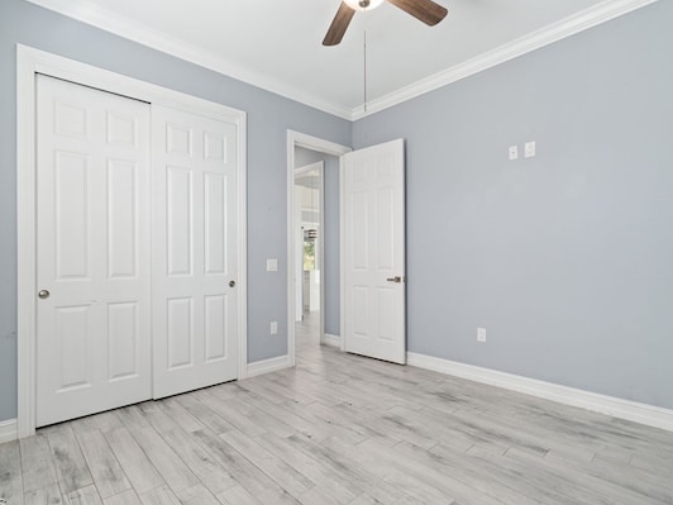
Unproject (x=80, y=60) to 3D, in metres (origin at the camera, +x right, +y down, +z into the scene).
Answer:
(-1.83, -1.37, 2.54)

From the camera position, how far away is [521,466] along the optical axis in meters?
2.05

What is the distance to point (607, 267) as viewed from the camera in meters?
2.75

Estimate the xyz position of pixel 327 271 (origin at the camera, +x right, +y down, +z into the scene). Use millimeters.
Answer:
(-135, 252, 4894)

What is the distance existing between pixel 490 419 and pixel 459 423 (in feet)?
0.80

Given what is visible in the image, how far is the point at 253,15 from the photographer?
2.72 metres

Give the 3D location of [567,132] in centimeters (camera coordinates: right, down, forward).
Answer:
(180, -94, 294)

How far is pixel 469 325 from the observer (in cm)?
352

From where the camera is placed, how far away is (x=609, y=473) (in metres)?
2.00

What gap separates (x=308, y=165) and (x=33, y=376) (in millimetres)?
3919

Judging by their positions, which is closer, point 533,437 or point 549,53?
point 533,437

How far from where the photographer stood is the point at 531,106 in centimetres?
313

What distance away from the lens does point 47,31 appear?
241cm

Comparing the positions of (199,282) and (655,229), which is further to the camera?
(199,282)

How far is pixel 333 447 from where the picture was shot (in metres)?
2.23

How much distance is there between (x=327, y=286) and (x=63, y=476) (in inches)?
133

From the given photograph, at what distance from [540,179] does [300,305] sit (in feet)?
16.6

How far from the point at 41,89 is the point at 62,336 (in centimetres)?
168

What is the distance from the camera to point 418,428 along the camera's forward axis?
248cm

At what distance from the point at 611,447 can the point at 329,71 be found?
3643 mm
